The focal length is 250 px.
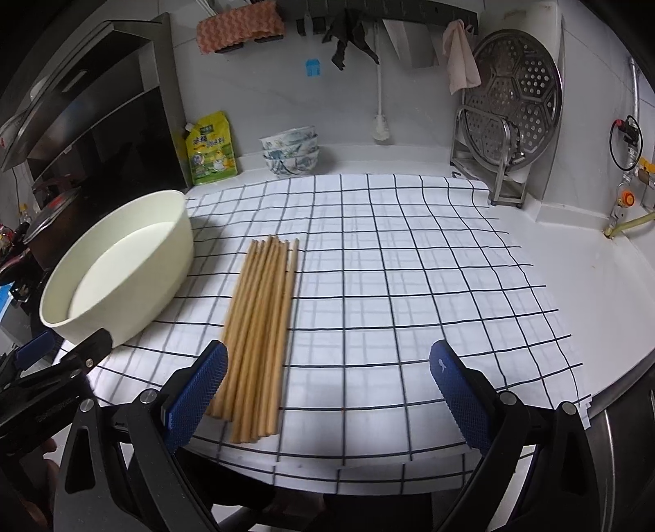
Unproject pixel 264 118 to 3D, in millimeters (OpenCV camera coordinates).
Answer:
(-154, -383, 499)

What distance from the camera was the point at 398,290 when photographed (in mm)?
263

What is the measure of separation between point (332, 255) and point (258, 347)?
147mm

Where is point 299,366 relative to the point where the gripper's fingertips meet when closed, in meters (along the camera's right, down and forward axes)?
(-0.027, 0.039, 0.079)

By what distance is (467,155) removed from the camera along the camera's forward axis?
1.705 feet

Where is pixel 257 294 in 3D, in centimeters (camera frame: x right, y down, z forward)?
(-7.9, 1.6, 26.8)

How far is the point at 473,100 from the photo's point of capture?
0.38 meters

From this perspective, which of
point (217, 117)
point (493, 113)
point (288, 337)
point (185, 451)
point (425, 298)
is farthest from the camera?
point (217, 117)

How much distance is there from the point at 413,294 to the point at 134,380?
1.035ft

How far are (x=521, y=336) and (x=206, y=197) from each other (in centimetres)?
57.2

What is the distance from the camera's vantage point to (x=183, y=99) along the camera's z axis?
43.7 cm

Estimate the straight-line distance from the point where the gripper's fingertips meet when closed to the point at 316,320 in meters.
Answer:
0.12

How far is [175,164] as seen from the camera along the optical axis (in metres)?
0.49

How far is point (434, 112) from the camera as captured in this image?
18.43 inches

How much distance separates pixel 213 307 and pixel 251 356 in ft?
0.28

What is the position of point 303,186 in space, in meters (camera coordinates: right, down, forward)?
(-0.046, -0.167, 0.434)

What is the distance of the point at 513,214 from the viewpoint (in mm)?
367

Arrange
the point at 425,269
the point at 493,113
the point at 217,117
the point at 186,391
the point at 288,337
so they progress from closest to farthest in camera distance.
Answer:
the point at 186,391, the point at 288,337, the point at 425,269, the point at 493,113, the point at 217,117

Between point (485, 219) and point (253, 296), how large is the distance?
37.2cm

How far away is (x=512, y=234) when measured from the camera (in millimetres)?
321

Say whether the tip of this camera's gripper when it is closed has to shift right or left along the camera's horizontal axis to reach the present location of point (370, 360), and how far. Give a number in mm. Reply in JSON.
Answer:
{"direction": "right", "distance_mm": 34}

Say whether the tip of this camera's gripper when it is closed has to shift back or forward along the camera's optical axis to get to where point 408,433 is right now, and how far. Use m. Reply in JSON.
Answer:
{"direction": "forward", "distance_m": 0.024}

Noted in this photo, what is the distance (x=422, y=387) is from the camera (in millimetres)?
181

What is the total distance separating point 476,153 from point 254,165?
0.53 meters

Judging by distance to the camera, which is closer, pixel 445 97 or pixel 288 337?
pixel 288 337

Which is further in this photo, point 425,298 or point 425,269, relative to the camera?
point 425,269

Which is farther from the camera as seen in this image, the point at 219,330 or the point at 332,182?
the point at 332,182
